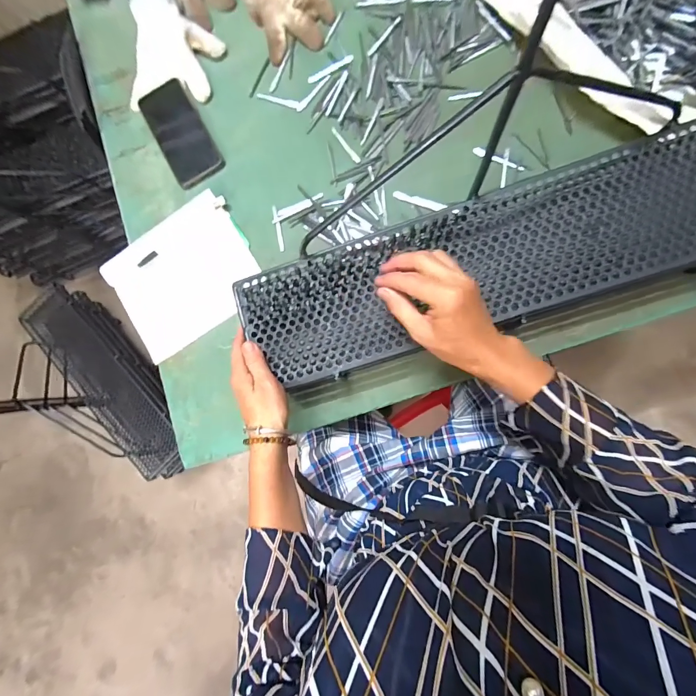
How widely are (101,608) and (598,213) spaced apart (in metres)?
1.654

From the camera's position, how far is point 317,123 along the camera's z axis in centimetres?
50.4

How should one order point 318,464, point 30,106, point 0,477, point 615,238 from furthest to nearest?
1. point 0,477
2. point 30,106
3. point 318,464
4. point 615,238

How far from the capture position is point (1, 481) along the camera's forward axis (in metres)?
1.234

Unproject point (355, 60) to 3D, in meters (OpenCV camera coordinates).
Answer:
(0.011, -0.419, 0.509)

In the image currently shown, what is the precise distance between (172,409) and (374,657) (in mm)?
391

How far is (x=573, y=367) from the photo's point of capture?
1.049m

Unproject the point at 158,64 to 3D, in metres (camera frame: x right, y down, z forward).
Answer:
(-0.289, -0.432, 0.532)

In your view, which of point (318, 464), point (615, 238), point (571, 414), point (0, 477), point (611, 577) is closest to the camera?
point (611, 577)

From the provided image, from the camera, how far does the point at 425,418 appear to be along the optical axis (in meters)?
0.910

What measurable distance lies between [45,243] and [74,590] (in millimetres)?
1102

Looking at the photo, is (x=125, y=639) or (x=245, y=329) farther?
(x=125, y=639)

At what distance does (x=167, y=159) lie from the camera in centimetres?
52.6

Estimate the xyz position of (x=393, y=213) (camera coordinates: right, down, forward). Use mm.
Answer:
(62, -183, 476)

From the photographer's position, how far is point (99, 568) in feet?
3.727

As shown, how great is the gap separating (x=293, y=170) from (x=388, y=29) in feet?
0.814

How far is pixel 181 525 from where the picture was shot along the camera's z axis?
1.108m

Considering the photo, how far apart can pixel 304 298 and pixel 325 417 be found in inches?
6.11

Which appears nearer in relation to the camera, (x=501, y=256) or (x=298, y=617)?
(x=298, y=617)

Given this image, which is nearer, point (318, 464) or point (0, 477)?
point (318, 464)

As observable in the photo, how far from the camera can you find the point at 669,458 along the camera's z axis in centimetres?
27.8

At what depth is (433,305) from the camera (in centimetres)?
30.7

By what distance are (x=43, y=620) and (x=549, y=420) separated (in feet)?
5.541
